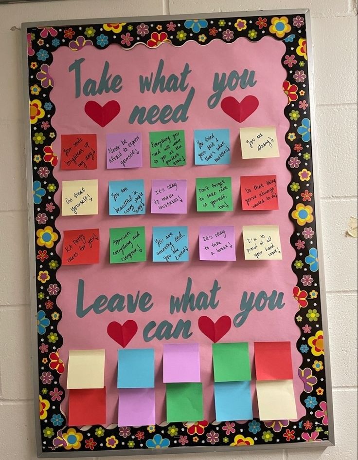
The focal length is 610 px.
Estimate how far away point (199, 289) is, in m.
1.22
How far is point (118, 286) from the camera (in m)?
1.22
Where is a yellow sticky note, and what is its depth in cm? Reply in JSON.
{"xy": [276, 400], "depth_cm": 118.9}
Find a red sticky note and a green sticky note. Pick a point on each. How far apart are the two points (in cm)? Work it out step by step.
Red sticky note: pixel (259, 193), depth ≈ 122.0 cm
Green sticky note: pixel (184, 402), depth ≈ 119.4 cm
Offset in the image plane ≈ 43.4 cm
Depth offset = 122.0 - 119.4 = 2.6 cm
Total distance = √(offset in the image plane² + depth offset²) = √(43.4² + 2.6²) = 43.5 cm
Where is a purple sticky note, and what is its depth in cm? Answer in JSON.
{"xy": [181, 363], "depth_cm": 120.0}
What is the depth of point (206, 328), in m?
1.21
